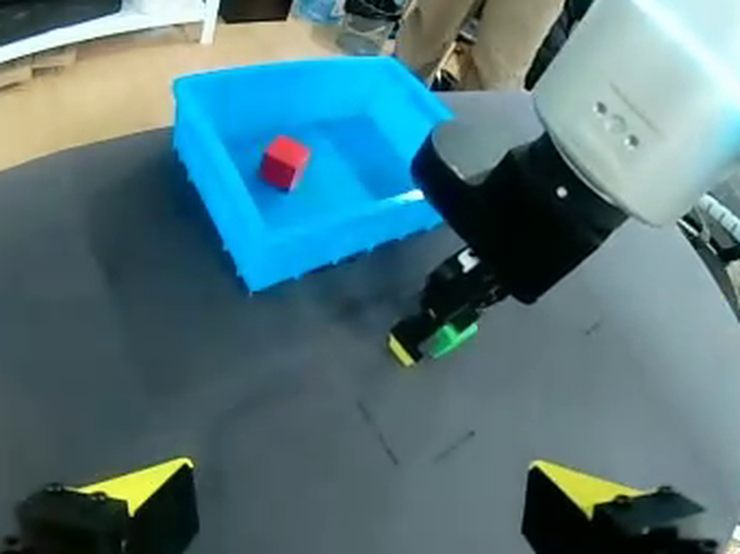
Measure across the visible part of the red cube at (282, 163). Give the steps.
Real span ~ 4.2 cm
Edge pixels: (273, 187), (293, 139)
Apparent span = sqrt((293 - 273)**2 + (187 - 139)**2) = 52 px
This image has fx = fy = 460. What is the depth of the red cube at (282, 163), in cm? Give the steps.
Distance = focal length * real span / apparent span = 460 * 4.2 / 52 = 37.2 cm
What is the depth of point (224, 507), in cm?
23.9
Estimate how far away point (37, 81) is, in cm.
117.8
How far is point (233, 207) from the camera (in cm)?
27.3
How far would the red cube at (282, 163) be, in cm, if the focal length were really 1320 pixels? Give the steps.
Distance = focal length * real span / apparent span = 1320 * 4.2 / 52 = 106.6 cm
